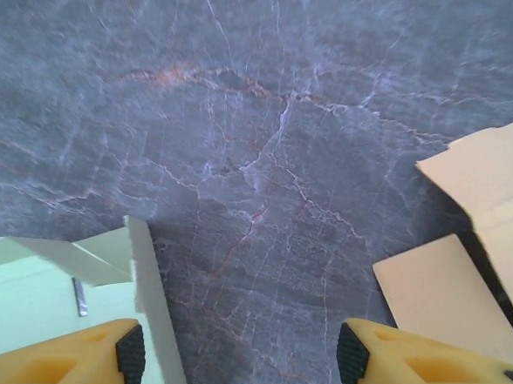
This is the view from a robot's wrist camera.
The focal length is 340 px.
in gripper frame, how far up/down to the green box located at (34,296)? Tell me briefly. It's 1.8 inches down in the gripper's frame.
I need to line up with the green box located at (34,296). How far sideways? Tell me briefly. Close to 4.2 inches to the left.
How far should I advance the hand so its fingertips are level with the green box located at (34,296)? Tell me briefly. Approx. 2.7 inches.
